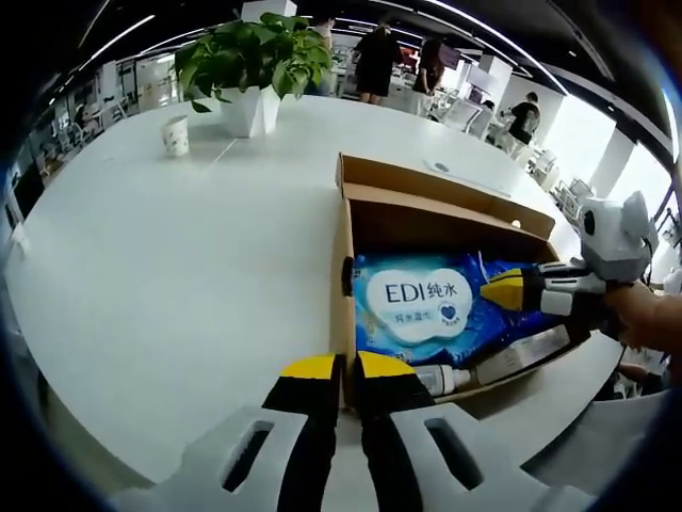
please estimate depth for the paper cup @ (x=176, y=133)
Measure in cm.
31.4 cm.
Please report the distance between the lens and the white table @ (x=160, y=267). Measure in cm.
20.0 cm.
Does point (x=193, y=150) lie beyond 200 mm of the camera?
Yes.
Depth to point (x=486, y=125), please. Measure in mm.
2374 mm.
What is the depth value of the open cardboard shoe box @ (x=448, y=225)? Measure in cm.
20.5 cm.
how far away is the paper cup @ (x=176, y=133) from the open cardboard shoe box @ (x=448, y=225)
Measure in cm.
51.8 cm.
